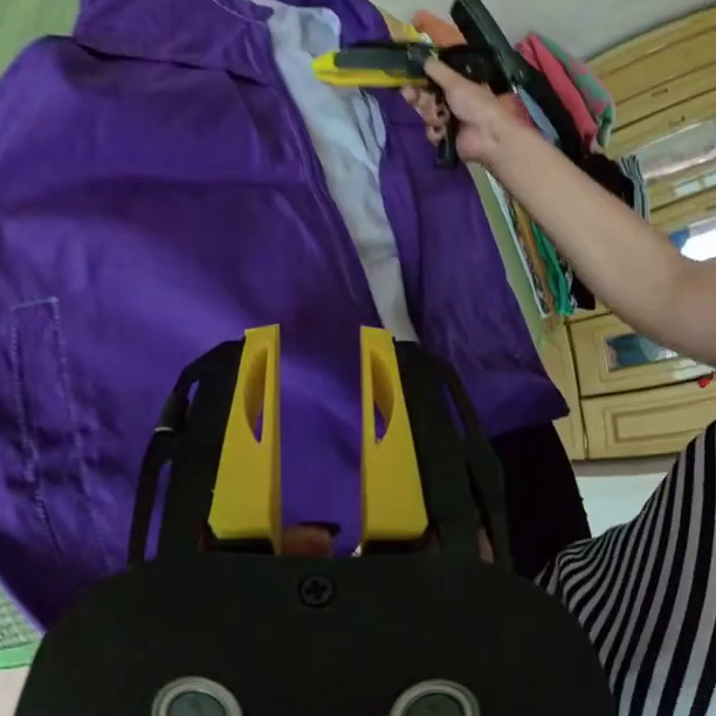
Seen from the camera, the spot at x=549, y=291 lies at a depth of 0.612 m.
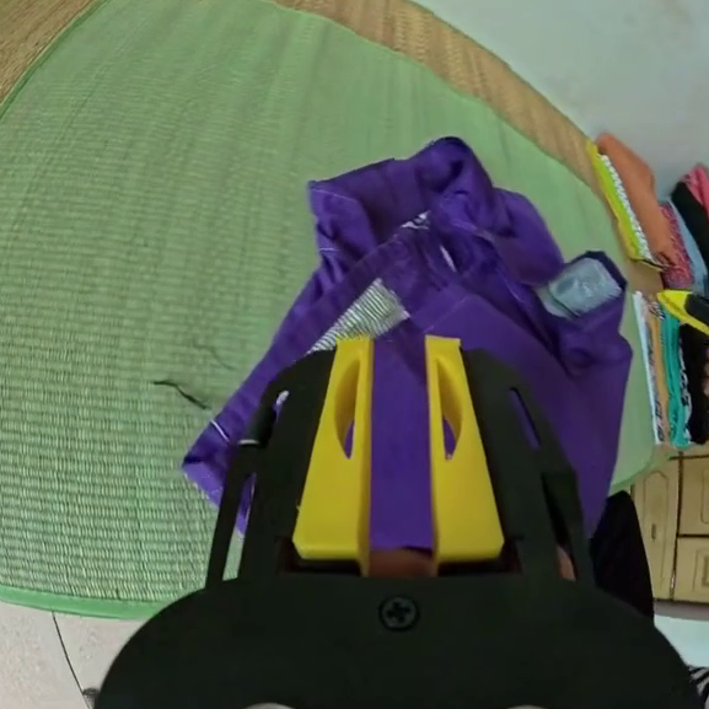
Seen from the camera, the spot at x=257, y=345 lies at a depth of 0.272 m.
